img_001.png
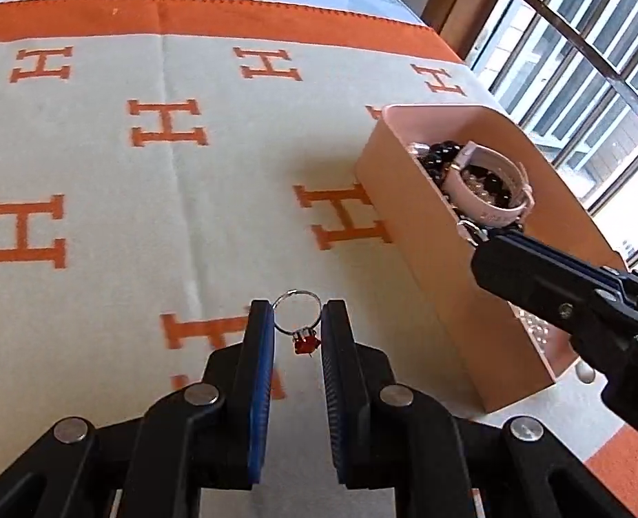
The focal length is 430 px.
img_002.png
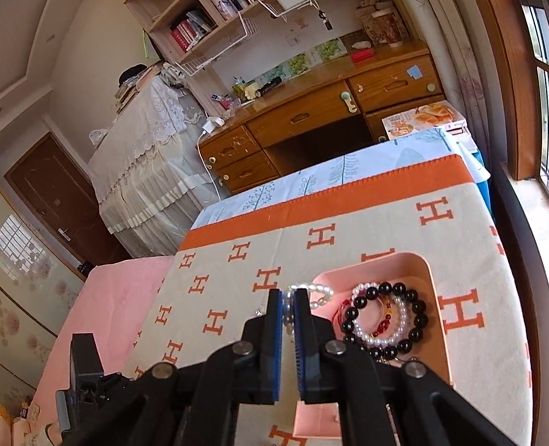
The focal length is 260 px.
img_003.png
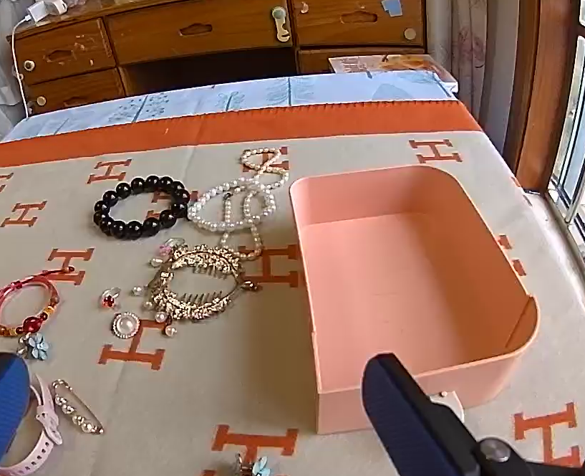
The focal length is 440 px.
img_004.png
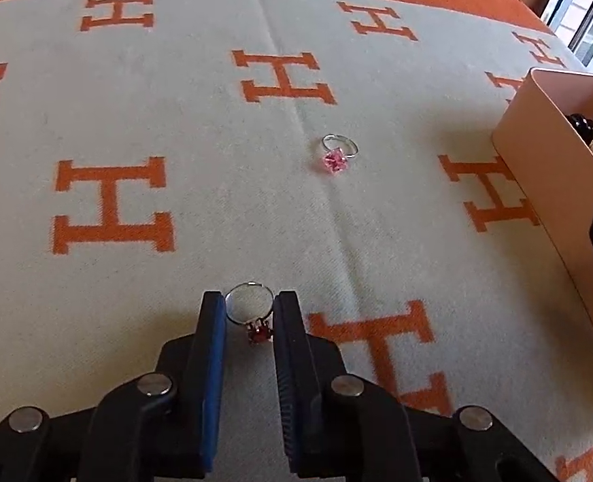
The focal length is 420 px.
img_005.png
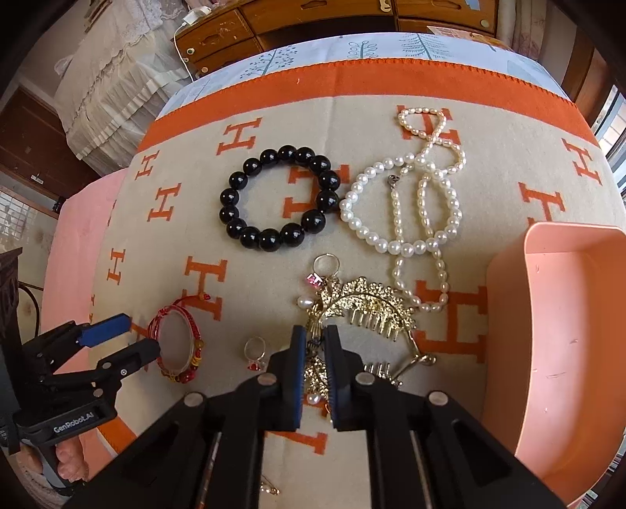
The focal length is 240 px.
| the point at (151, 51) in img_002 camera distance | 1111 millimeters. |
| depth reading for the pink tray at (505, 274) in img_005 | 89 millimeters. |
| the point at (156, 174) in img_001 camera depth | 214 millimeters. |
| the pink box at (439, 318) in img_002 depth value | 173 millimeters. |
